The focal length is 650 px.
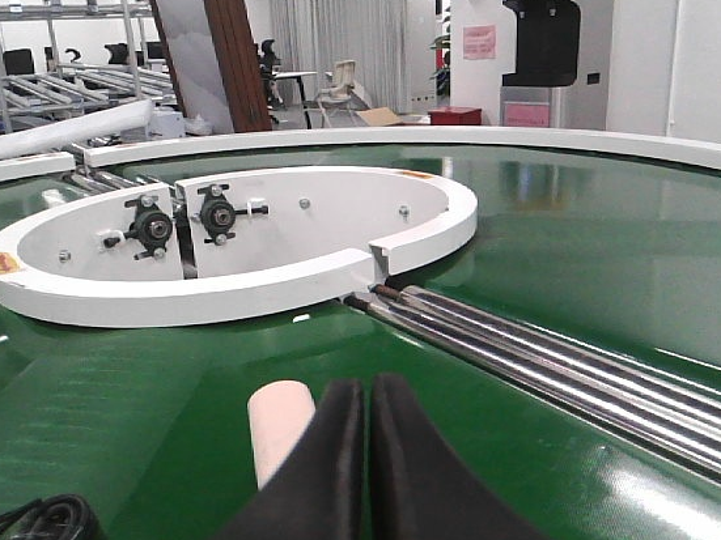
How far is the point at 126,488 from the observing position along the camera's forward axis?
40.5 centimetres

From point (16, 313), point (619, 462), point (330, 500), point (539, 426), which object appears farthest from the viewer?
point (16, 313)

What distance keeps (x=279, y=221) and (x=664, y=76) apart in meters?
2.899

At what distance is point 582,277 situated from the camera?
0.695 m

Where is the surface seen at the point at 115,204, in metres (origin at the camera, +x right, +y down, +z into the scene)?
(-0.382, -0.103, 1.014)

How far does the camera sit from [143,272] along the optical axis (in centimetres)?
105.6

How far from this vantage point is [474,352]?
21.43 inches

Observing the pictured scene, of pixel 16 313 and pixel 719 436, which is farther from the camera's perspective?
pixel 16 313

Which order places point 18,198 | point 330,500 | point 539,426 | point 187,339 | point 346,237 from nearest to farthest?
point 330,500 → point 539,426 → point 187,339 → point 346,237 → point 18,198

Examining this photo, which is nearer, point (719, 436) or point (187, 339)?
point (719, 436)

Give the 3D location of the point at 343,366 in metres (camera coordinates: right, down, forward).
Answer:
(-0.014, 0.080, 0.534)

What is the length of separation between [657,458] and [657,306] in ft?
0.814

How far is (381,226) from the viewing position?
1099 millimetres

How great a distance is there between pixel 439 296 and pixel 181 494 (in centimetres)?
35.0

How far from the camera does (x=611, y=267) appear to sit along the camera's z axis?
719mm

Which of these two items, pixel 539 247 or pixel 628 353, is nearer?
pixel 628 353

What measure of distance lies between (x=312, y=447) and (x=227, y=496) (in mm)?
327

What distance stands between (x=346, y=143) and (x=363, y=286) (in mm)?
1080

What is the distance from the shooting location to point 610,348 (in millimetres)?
541

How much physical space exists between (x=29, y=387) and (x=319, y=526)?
1.750 ft

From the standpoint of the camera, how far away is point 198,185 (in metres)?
1.106

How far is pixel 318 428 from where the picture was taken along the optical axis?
0.099 m

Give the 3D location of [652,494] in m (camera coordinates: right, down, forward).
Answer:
(0.165, 0.127, 0.369)
